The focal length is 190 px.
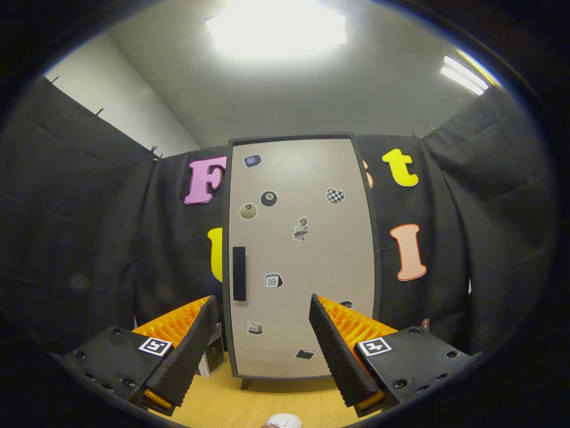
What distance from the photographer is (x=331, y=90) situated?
5.128 ft

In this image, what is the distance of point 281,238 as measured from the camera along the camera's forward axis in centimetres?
44.2

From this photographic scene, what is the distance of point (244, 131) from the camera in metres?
2.197

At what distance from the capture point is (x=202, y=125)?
201.9 cm

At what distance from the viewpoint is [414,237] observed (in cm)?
84.9

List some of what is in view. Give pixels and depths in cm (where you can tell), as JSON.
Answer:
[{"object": "plain white room wall", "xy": [115, 101]}, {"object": "shoe cabinet", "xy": [302, 255], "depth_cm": 43.0}]

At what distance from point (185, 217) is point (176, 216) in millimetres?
63

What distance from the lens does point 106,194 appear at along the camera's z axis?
714 millimetres

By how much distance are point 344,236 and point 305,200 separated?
0.449ft

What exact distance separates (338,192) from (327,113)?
193.1cm

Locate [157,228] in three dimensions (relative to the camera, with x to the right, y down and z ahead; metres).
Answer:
(-0.732, 0.090, 0.950)

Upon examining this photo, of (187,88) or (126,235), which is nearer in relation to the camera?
(126,235)

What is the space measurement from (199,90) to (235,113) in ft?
1.780

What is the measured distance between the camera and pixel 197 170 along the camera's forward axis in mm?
1050

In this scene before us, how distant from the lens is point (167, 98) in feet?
4.770

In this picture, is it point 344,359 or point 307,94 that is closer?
point 344,359

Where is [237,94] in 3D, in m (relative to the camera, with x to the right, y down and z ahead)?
(-0.451, -1.427, 1.604)

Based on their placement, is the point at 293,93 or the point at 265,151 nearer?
the point at 265,151
